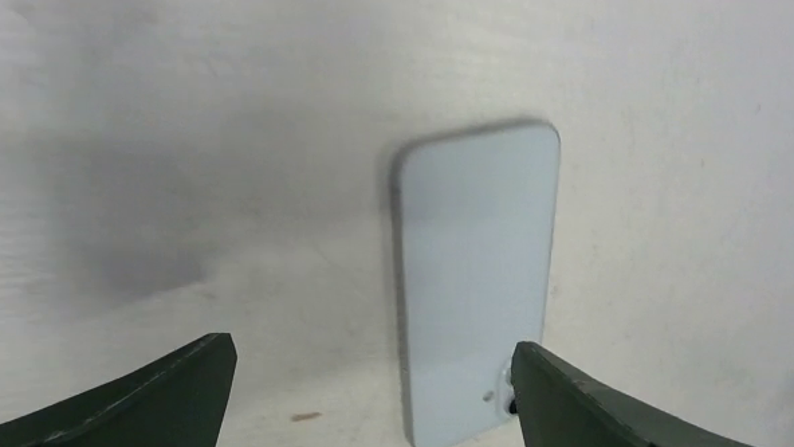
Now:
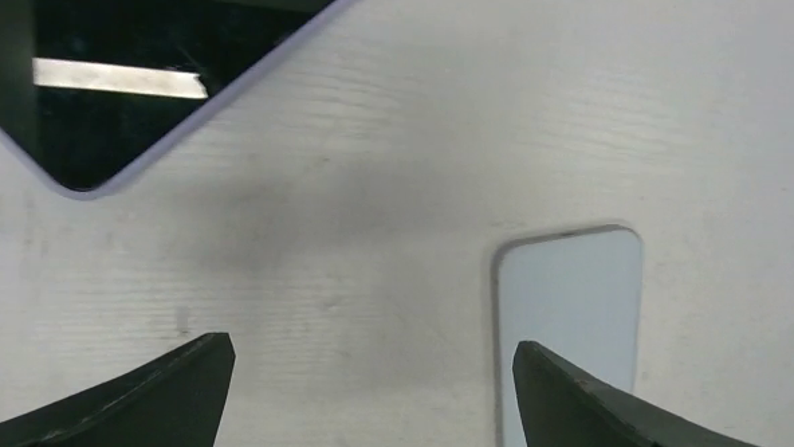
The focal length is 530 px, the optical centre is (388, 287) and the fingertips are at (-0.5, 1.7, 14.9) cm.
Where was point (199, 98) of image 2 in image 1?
out of view
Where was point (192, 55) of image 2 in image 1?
out of view
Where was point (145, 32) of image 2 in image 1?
out of view
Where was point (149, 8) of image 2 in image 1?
out of view
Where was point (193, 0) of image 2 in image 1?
out of view
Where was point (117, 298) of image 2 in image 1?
out of view
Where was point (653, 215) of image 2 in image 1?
[573, 107]
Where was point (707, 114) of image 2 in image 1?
out of view
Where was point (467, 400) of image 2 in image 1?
[366, 336]
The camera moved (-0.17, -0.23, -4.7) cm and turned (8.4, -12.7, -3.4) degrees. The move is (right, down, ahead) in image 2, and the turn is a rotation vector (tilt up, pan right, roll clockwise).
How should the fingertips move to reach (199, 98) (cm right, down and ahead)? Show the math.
Same point in image 1: out of view, so can't triangulate
Depth by eye: about 17.3 cm
Right of the camera = (x - centre x) * depth / focal length = (199 - 388) * 17.3 / 530 = -6.2 cm
Down from the camera = (y - centre y) * depth / focal length = (98 - 287) * 17.3 / 530 = -6.2 cm
Offset = (right, down, depth) - fingertips = (-6.2, -6.2, 17.3) - (-0.5, 1.7, 14.9) = (-5.7, -7.9, 2.4) cm
Would closing now pinch that exact spot? no
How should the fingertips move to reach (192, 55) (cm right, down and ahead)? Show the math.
Same point in image 1: out of view, so can't triangulate
Depth by eye: about 16.9 cm
Right of the camera = (x - centre x) * depth / focal length = (192 - 388) * 16.9 / 530 = -6.2 cm
Down from the camera = (y - centre y) * depth / focal length = (55 - 287) * 16.9 / 530 = -7.4 cm
Offset = (right, down, depth) - fingertips = (-6.2, -7.4, 16.9) - (-0.5, 1.7, 14.9) = (-5.7, -9.1, 2.0) cm
Would closing now pinch that exact spot? no
